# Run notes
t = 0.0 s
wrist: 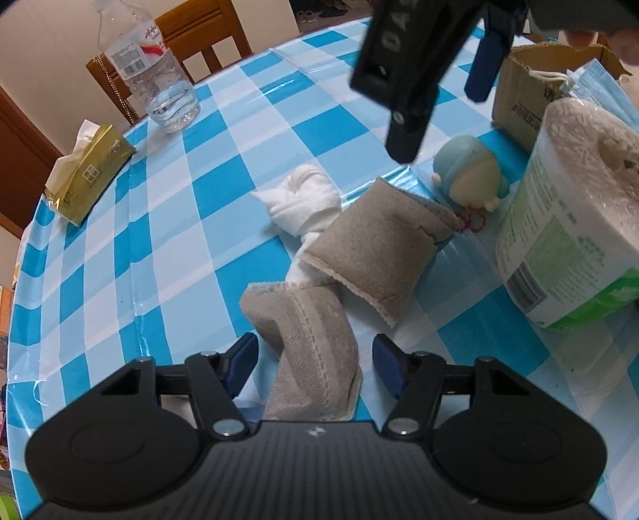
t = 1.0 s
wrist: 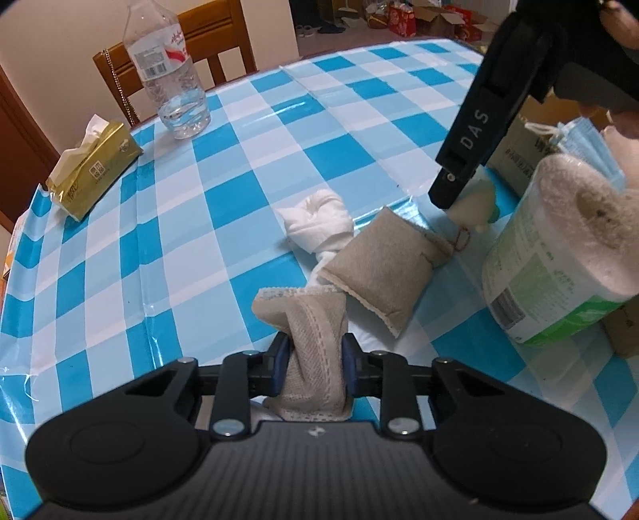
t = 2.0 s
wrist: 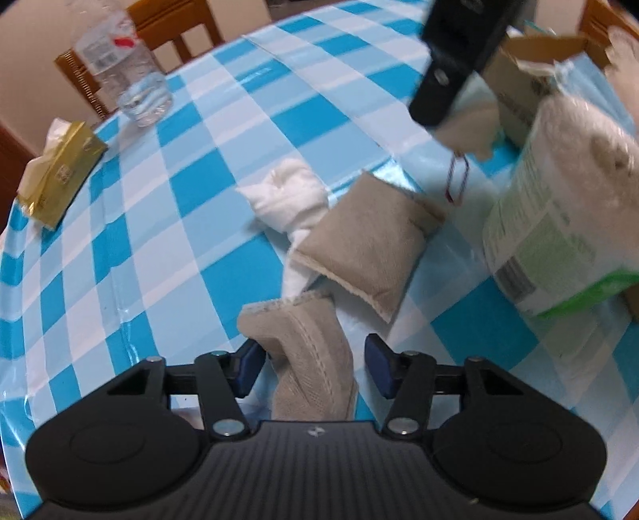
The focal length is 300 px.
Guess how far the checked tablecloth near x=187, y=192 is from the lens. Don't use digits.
two hundred twenty-nine millimetres
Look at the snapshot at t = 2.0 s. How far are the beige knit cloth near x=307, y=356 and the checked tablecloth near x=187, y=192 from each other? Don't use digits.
one hundred seventy-eight millimetres
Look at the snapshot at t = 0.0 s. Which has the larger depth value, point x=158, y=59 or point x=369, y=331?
point x=158, y=59
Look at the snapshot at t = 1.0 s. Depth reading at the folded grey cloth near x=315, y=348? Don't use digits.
one hundred twenty-six millimetres
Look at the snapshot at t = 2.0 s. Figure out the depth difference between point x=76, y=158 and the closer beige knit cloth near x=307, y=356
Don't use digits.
one hundred twenty-five millimetres
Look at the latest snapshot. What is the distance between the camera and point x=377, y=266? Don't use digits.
one hundred fifty-eight millimetres
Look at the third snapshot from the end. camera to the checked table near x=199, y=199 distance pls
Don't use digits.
two hundred forty-five millimetres
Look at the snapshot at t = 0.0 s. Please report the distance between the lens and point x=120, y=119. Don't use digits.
one thousand three hundred eighty-seven millimetres
